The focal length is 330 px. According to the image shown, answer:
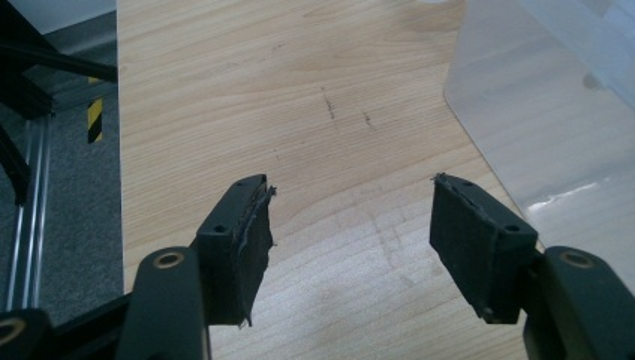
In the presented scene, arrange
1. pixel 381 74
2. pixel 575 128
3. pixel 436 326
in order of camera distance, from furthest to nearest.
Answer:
pixel 381 74 > pixel 436 326 > pixel 575 128

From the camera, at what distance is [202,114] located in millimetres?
233

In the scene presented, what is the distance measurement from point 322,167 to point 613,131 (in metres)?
0.13

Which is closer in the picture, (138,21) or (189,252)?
(189,252)

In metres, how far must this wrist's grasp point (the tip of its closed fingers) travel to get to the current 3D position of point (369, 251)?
0.07

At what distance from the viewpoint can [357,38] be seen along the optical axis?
0.25 m

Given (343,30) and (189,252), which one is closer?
(189,252)

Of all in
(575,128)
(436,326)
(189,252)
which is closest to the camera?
(189,252)

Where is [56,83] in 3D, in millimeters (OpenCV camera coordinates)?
(-939, -344, 1159)

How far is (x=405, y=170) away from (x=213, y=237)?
145 millimetres

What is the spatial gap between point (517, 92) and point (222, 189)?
167 mm

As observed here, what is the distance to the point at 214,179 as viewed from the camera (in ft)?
0.68

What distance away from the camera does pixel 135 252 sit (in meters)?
0.19

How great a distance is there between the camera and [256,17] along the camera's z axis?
0.28m

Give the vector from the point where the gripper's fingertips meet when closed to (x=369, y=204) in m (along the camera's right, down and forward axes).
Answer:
(0.020, 0.008, 0.074)

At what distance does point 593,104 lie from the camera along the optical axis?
0.365 feet

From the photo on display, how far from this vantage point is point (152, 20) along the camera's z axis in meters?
0.29

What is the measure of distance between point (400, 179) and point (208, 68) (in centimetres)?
17.2

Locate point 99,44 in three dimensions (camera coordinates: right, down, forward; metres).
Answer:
(-0.844, -0.522, 1.251)

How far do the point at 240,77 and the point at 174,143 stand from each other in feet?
0.23

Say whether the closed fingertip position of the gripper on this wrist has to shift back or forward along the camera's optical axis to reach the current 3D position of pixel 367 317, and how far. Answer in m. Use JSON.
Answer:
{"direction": "forward", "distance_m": 0.048}

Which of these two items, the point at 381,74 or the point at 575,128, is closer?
the point at 575,128

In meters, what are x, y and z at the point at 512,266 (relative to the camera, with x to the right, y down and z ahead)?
(0.044, 0.019, 0.071)

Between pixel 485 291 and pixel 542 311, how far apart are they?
0.01 metres

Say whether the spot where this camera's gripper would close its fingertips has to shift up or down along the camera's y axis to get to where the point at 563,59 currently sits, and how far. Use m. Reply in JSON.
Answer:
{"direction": "up", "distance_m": 0.050}

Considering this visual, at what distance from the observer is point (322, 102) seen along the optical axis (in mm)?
225

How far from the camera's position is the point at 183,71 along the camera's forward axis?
0.843ft
